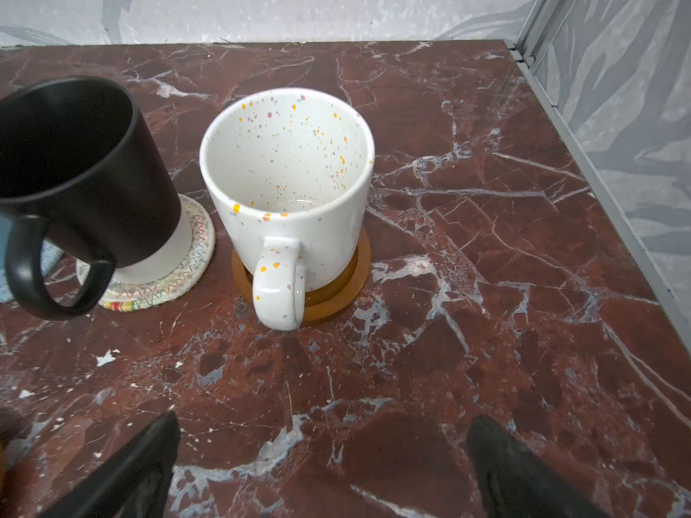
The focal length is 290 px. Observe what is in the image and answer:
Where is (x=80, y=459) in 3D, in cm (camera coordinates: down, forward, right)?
(11.2, 15.9, -15.8)

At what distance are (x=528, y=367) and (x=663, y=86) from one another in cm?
30.4

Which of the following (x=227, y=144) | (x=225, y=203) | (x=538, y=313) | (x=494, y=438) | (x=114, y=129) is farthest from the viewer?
(x=538, y=313)

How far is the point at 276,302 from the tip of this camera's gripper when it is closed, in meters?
0.047

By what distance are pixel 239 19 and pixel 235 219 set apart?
416 millimetres

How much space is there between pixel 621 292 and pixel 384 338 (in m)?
0.187

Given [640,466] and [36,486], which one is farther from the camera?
[640,466]

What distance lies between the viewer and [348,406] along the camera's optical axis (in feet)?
0.614

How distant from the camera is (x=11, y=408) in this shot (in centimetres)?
16.7

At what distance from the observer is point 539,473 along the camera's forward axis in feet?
0.233

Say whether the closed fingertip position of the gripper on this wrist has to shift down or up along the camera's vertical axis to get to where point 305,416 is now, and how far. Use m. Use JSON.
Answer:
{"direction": "down", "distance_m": 0.042}

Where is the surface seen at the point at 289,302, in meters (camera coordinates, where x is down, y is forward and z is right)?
(0.017, 0.121, -0.024)

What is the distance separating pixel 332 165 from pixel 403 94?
0.216m

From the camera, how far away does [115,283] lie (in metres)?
0.207

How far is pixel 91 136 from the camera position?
0.181 meters

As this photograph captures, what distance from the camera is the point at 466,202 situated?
277mm

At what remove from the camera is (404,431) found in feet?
0.603

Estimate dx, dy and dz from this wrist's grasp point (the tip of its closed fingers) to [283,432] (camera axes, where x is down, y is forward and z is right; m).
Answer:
(0.049, 0.084, -0.029)

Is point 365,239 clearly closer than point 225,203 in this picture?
No

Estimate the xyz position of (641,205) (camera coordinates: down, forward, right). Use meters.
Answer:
(-0.051, 0.327, 0.297)

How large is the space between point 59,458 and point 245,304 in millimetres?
135

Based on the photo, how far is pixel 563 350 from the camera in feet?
0.714

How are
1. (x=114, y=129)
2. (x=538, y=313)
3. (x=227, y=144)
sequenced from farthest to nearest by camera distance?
1. (x=538, y=313)
2. (x=114, y=129)
3. (x=227, y=144)

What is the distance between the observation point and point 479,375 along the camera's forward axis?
20.4cm

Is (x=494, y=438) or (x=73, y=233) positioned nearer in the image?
(x=494, y=438)

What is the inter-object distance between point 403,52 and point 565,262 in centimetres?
31.1

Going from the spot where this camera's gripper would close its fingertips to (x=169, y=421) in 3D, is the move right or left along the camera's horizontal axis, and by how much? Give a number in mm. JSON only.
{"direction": "left", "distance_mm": 44}
